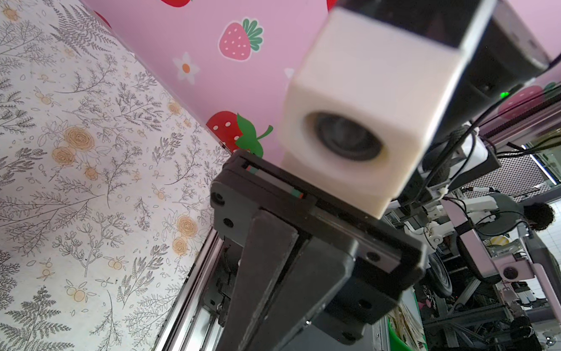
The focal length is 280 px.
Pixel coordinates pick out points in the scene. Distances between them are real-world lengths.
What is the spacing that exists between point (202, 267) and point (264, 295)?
383 millimetres

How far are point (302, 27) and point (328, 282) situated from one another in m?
0.560

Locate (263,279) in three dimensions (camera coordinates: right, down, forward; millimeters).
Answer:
(-7, 36, 100)

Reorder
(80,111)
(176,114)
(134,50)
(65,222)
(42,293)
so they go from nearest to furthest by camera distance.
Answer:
(42,293) < (65,222) < (80,111) < (176,114) < (134,50)

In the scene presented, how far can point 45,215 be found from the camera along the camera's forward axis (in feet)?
1.023

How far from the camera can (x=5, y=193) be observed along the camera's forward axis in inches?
11.62

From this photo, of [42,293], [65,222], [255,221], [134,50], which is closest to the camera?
[255,221]

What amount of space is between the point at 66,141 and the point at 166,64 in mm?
330

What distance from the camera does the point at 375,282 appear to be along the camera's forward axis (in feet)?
0.414

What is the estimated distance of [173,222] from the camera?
44.2 centimetres

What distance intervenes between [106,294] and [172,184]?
0.210m

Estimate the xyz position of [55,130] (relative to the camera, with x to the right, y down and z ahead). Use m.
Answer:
(-0.318, -0.059, 0.378)

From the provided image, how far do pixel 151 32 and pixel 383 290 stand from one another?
0.679 m

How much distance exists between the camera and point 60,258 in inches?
11.83

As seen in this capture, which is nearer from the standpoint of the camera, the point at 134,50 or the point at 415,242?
the point at 415,242

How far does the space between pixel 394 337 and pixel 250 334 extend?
875 mm

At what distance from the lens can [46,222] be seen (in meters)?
0.309

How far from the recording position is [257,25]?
0.591m

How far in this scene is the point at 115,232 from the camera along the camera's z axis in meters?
0.364

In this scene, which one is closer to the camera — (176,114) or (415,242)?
(415,242)

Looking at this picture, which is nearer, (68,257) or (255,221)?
(255,221)

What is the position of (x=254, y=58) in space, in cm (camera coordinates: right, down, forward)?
(-5.9, -22.2, 62.2)

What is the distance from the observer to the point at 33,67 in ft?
1.324
